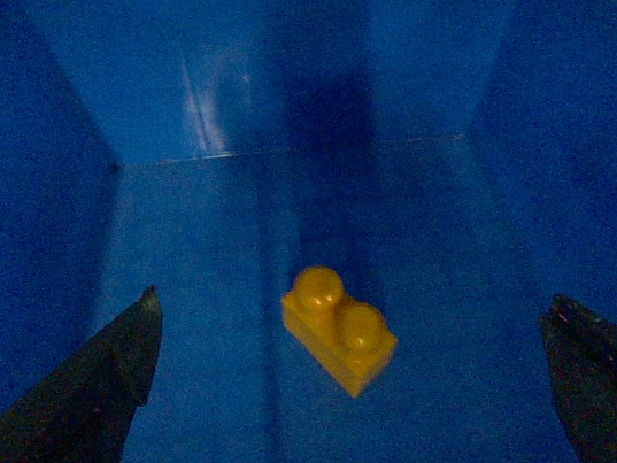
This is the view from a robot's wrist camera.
Q1. How far do the fingertips need to slide left or right to match up with the deep blue bin? No need to be exact.
A1. left 3 inches

Q2. Does the hand's line of travel pass the yellow block at a distance of 2 inches or less? Yes or no?
A2. no

Q3. The yellow block — how far ahead of the fingertips along the approach axis? No need to be exact.
A3. 4 inches

Q4. Question for the scene: gripper goes 5 inches ahead in its facing direction — is the deep blue bin still beyond it? Yes or no?
A4. yes

